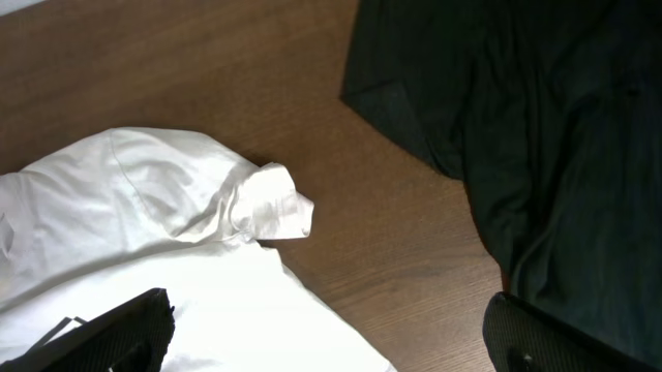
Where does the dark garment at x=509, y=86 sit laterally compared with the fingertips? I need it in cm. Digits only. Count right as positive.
17.6
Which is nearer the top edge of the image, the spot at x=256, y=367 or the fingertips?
the fingertips
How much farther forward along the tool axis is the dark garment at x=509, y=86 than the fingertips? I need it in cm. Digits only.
26.7
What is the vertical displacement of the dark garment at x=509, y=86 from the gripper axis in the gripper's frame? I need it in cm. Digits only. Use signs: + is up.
2.4
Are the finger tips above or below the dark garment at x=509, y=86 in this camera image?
below
